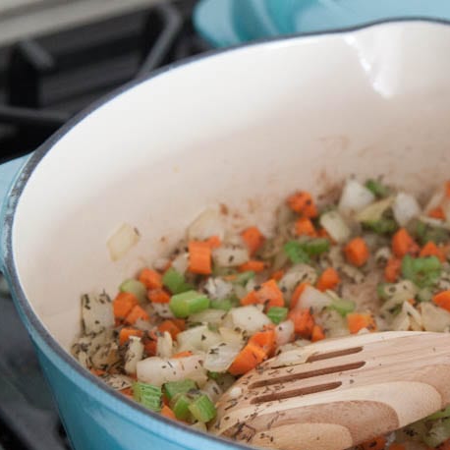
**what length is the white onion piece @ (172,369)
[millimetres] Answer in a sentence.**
End to end, the white onion piece @ (172,369) spans about 21 millimetres.

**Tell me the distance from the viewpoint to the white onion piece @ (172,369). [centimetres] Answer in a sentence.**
The camera sees the white onion piece @ (172,369) at a depth of 45.5 centimetres.

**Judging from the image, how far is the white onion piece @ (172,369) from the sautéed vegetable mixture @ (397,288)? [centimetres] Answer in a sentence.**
In the real scene, the white onion piece @ (172,369) and the sautéed vegetable mixture @ (397,288) are separated by 8.7 centimetres, point to point.

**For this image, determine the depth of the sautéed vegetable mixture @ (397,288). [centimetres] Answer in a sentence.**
The camera sees the sautéed vegetable mixture @ (397,288) at a depth of 50.3 centimetres.

